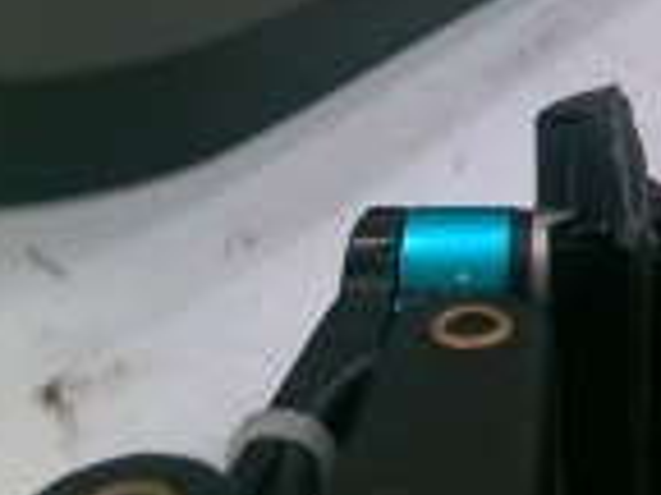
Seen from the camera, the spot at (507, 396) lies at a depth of 6.5 cm.
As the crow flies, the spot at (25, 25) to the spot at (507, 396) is 17.1 cm.
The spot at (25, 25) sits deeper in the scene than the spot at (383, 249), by 12.2 cm.
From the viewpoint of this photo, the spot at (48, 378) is 16.4 cm away.
